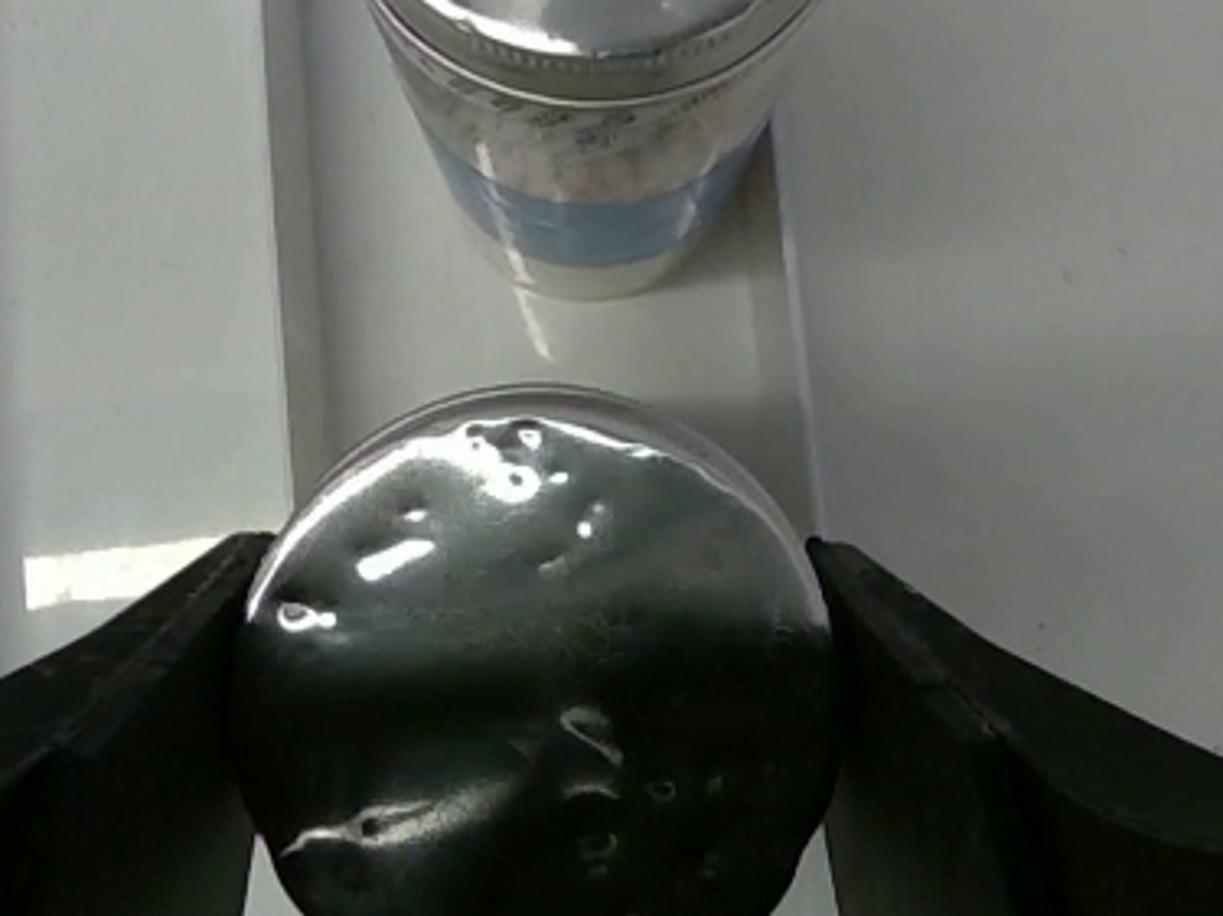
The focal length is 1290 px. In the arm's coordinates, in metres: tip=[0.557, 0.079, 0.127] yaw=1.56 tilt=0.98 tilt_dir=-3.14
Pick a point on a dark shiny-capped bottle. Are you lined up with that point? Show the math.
Dark shiny-capped bottle: pixel (484, 816)
Going straight down, the gripper lands at: (536, 565)
Offset right in the image ≈ -0.003 m
Offset up in the image ≈ -0.022 m
Image right, in the arm's axes = (cos(yaw), sin(yaw)) = (cos(1.56), sin(1.56)) = (0.011, 1.000)
Image up, in the arm's axes = (-sin(yaw), cos(yaw)) = (-1.000, 0.011)
Move = offset right × image right + offset up × image up = -0.003 × (0.011, 1.000) + (-0.022) × (-1.000, 0.011) = (0.022, -0.003) m
Target = tip + move = (0.557, 0.079) + (0.022, -0.003) = (0.579, 0.076) m
Distance to move = √(0.022² + (-0.003)²) = 0.022 m
Lined up (within 0.02 m)? 0.022 ≥ 0.02, so no
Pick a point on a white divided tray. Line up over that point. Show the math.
White divided tray: pixel (60, 262)
Going straight down, the gripper lands at: (536, 565)
Offset right in the image ≈ -0.105 m
Offset up in the image ≈ 0.062 m
Image right, in the arm's axes = (cos(yaw), sin(yaw)) = (cos(1.56), sin(1.56)) = (0.011, 1.000)
Image up, in the arm's axes = (-sin(yaw), cos(yaw)) = (-1.000, 0.011)
Move = offset right × image right + offset up × image up = -0.105 × (0.011, 1.000) + 0.062 × (-1.000, 0.011) = (-0.063, -0.104) m
Target = tip + move = (0.557, 0.079) + (-0.063, -0.104) = (0.494, -0.025) m
Distance to move = √((-0.063)² + (-0.104)²) = 0.122 m
Lined up already (within 0.02 m)? 0.122 ≥ 0.02, so no
